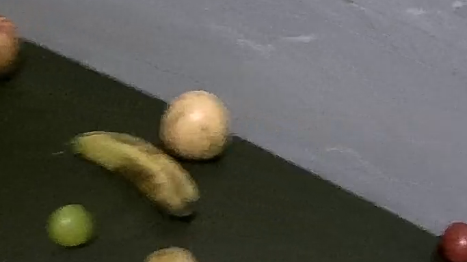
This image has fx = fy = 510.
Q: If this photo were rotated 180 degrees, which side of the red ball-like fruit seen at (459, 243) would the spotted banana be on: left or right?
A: right
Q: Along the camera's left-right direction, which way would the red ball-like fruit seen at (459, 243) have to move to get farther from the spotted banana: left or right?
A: right
